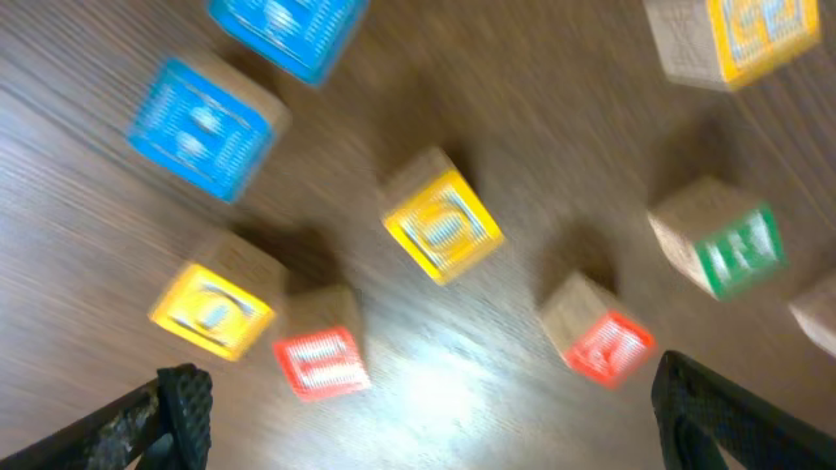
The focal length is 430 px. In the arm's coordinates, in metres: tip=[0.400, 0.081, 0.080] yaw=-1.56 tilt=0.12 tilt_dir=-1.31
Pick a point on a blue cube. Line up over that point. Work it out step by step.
Blue cube: pixel (210, 123)
Spot straight below the gripper: (392, 228)
Gap right in the picture ≈ -0.053 m
Gap up in the picture ≈ 0.049 m
Picture right, in the arm's axes = (cos(yaw), sin(yaw)) = (cos(-1.56), sin(-1.56)) = (0.011, -1.000)
Picture up, in the arm's axes = (-sin(yaw), cos(yaw)) = (1.000, 0.011)
Move = gap right * picture right + gap up * picture up = -0.053 * (0.011, -1.000) + 0.049 * (1.000, 0.011) = (0.048, 0.054) m
Target = tip + move = (0.400, 0.081) + (0.048, 0.054) = (0.448, 0.135) m
Distance to move = sqrt(0.048^2 + 0.054^2) = 0.072 m
Lined up already (within 0.02 m)? 0.072 >= 0.02, so no
